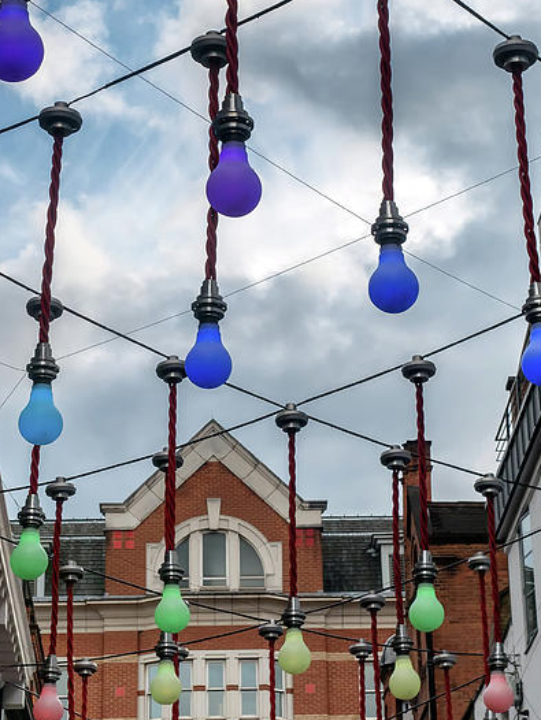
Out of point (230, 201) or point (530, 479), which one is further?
point (530, 479)

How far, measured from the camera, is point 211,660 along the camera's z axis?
52140 millimetres

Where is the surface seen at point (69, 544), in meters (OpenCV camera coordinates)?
(-6.54, 5.99, 56.44)

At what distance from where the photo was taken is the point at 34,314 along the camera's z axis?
15016 millimetres

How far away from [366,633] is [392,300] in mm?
42929

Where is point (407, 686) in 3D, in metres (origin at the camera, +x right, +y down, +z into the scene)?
(1.28, 3.04, 16.05)

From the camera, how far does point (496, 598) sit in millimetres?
19129

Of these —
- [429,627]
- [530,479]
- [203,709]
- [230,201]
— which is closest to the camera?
[230,201]

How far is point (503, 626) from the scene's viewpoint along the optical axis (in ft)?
124

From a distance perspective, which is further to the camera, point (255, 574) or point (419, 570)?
point (255, 574)

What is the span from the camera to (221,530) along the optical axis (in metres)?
53.4

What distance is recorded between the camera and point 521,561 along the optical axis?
3345 cm

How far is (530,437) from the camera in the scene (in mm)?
30618

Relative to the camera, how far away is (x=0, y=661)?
31.8 metres

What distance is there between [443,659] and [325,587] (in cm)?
3107

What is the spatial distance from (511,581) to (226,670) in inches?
754

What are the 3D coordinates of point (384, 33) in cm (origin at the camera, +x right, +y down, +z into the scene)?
(76, -219, 1146)

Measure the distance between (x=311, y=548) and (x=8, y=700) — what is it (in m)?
21.8

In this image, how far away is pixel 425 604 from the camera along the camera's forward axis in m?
14.8

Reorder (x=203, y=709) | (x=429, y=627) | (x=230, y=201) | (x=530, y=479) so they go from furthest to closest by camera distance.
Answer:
(x=203, y=709), (x=530, y=479), (x=429, y=627), (x=230, y=201)

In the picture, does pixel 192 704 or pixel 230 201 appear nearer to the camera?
pixel 230 201

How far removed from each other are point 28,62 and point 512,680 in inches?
1011

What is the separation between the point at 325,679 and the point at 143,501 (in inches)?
310
